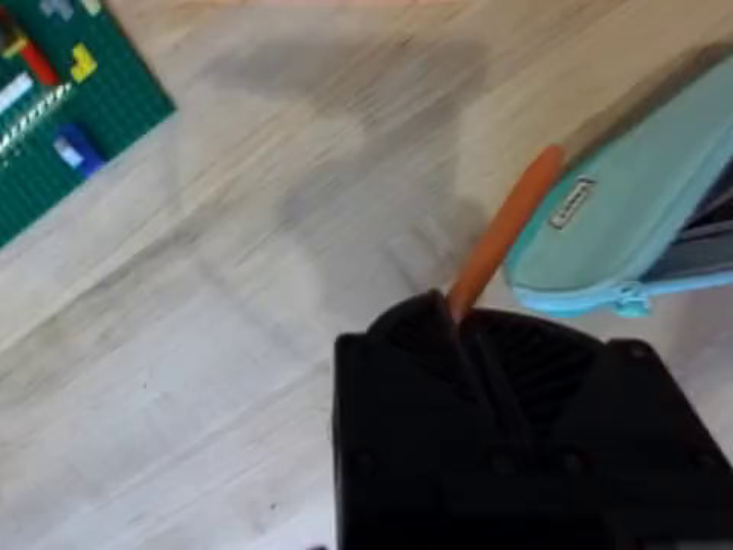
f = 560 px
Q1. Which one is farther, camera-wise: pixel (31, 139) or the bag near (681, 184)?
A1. Pixel (31, 139).

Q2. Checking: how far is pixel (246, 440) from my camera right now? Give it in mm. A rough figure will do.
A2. 408 millimetres.

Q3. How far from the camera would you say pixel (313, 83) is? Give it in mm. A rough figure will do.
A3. 356 millimetres.

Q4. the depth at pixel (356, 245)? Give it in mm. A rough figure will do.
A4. 380 millimetres.

